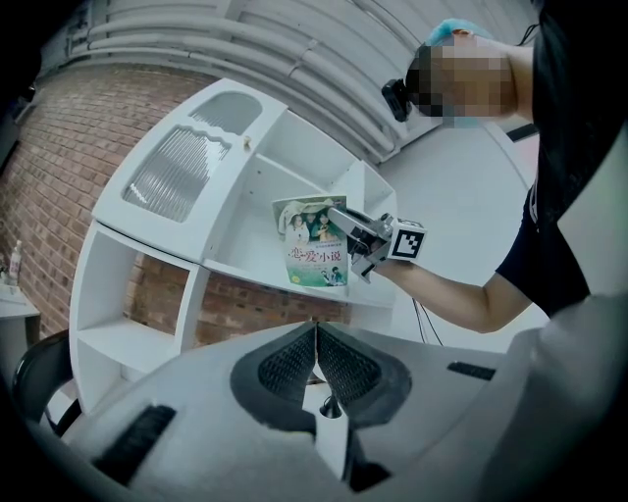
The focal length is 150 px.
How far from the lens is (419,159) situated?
1043 millimetres

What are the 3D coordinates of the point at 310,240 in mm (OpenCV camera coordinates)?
(-8, -19, 318)

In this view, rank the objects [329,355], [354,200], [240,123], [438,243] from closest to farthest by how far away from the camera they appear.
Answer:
[329,355], [240,123], [354,200], [438,243]

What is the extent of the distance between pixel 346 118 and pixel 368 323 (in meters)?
1.423

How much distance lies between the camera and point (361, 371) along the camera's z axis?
6.2cm

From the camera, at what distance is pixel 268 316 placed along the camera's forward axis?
0.590 m

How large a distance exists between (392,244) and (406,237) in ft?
0.090

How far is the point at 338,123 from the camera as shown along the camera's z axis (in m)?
0.965

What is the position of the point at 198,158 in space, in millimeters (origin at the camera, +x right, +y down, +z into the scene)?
(-281, -223, 273)

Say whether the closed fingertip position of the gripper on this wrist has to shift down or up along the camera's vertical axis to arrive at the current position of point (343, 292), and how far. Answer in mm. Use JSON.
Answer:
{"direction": "down", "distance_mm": 86}

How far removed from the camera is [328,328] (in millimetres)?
96

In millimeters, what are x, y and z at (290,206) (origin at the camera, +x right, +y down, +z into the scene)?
(-47, -88, 292)

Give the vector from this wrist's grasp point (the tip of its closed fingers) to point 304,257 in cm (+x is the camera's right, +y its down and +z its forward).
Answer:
(-2.9, -3.5, 22.4)

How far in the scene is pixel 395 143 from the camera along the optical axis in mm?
1054

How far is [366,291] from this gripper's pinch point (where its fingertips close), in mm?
674

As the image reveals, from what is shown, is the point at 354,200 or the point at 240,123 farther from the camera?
the point at 354,200

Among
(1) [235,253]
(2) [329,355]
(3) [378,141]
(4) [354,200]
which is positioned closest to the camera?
(2) [329,355]

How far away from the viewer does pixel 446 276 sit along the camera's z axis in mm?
692

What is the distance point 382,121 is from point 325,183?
0.965 metres

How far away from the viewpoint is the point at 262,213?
1.944 ft

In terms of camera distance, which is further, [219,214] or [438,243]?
[438,243]

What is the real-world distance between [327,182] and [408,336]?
1.065 meters

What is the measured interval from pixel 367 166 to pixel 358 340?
768mm

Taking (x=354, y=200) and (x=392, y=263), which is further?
(x=354, y=200)

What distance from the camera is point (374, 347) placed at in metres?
0.069

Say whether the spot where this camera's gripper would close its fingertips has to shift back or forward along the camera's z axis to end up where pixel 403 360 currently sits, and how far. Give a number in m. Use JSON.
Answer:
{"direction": "back", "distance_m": 0.056}

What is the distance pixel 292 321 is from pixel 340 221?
0.559 metres
